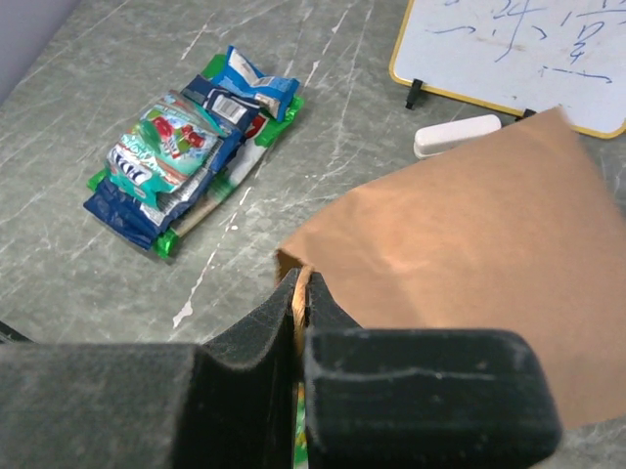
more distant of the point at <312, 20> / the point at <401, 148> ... point at <312, 20>
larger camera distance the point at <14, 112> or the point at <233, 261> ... point at <14, 112>
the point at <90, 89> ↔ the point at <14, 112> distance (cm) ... 14.3
